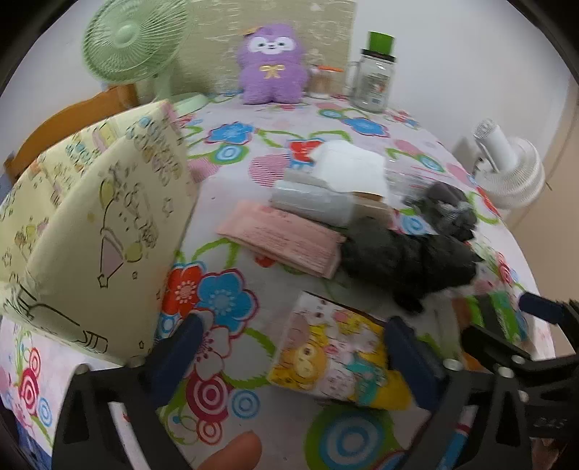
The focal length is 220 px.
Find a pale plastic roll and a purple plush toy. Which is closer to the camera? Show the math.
Pale plastic roll: pixel (314, 203), depth ≈ 16.7 cm
Purple plush toy: pixel (276, 78), depth ≈ 33.0 cm
Compare the depths: 16.7 < 33.0
Closer: pale plastic roll
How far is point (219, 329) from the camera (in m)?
0.12
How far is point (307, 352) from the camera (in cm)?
9.9
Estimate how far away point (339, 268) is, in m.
0.15
